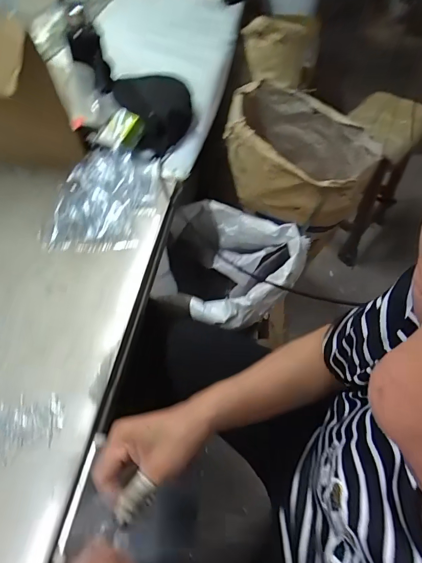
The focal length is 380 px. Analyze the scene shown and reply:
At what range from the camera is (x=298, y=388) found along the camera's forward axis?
1.469 feet

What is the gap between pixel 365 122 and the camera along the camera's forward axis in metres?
1.30

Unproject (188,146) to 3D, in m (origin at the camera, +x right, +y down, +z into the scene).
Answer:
(-0.045, -0.270, 0.758)

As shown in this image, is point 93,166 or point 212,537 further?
point 93,166

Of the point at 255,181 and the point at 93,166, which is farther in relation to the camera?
the point at 255,181

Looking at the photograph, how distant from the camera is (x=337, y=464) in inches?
12.66

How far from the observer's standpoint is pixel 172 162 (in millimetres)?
724

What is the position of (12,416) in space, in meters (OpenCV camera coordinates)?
(-0.225, 0.152, 0.428)

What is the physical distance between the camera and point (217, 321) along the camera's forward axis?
0.68 meters

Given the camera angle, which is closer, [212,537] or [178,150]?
[212,537]

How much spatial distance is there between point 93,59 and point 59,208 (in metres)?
0.47

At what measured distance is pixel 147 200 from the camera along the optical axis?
2.151ft

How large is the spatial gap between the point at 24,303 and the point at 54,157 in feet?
1.06

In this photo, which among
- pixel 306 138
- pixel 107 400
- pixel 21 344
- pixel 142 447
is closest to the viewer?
pixel 142 447

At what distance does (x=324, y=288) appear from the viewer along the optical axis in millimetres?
1594

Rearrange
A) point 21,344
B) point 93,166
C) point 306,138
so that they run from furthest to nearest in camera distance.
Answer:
point 306,138 → point 93,166 → point 21,344

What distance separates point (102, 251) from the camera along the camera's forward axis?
0.60 meters

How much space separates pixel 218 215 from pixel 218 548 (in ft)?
1.90

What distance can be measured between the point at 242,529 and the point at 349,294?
122.5cm

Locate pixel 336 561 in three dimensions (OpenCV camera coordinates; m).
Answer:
(0.099, 0.222, 0.299)

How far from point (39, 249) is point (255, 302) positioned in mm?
366

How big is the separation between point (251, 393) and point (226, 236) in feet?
1.50

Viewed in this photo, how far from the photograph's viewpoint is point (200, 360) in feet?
2.06
